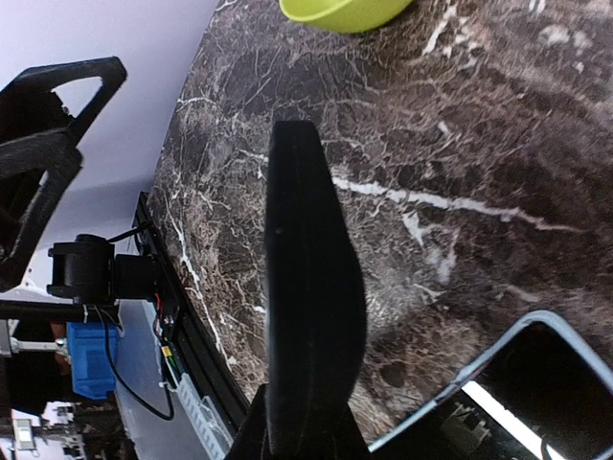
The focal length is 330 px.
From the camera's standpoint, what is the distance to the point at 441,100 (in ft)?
0.52

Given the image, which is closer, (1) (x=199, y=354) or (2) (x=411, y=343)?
(2) (x=411, y=343)

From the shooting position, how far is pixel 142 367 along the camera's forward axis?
49.7 centimetres

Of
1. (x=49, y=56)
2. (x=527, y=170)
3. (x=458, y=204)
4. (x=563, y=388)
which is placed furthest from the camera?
(x=49, y=56)

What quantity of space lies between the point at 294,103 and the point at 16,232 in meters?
0.22

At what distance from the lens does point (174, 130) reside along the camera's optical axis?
18.53 inches

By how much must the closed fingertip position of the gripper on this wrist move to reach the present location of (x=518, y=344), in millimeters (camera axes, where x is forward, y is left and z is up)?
(15, -91, 5)

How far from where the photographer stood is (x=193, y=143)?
40.1 cm

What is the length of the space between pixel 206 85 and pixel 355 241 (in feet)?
1.06

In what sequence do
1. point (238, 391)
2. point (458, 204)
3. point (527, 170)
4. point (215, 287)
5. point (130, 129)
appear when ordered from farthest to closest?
point (130, 129), point (215, 287), point (238, 391), point (458, 204), point (527, 170)

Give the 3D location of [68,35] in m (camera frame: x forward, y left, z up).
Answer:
(0.368, 0.363, 0.309)

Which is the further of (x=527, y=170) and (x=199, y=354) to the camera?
(x=199, y=354)

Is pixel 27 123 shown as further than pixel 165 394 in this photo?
No

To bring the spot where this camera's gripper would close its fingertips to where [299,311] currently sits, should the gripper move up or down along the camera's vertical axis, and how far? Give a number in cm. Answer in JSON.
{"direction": "up", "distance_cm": 4.1}

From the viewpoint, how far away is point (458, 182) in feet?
0.49

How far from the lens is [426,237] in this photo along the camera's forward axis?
162 millimetres

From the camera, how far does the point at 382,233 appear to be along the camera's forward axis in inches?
7.21

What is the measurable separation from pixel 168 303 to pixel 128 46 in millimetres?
415

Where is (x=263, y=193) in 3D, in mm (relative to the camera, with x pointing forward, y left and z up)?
(272, 28, 32)

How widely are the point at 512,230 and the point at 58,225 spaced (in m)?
0.67

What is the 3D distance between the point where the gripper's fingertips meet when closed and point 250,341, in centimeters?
18.3

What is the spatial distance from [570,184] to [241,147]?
0.890 feet

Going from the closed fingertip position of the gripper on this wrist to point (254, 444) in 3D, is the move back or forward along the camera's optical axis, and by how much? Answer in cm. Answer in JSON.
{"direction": "back", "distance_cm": 3.2}

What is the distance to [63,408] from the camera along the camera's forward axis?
2.42 m

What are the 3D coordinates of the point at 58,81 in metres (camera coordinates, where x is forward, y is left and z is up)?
(0.143, 0.140, 0.087)

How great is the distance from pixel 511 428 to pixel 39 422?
3564mm

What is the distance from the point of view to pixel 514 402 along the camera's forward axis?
0.10m
